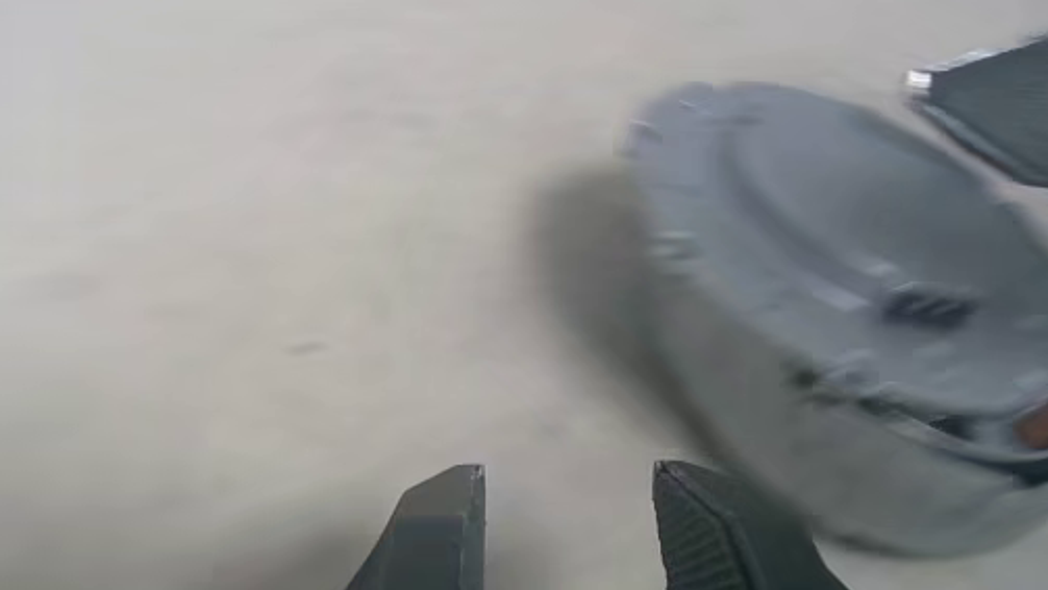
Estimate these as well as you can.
I'm about to grab the housing. How wide is it? Tell me briefly.
Best guess: 10.1 centimeters.
Looking at this photo, what's the depth of the housing? Tell me briefly.
About 12.4 centimeters from the camera.
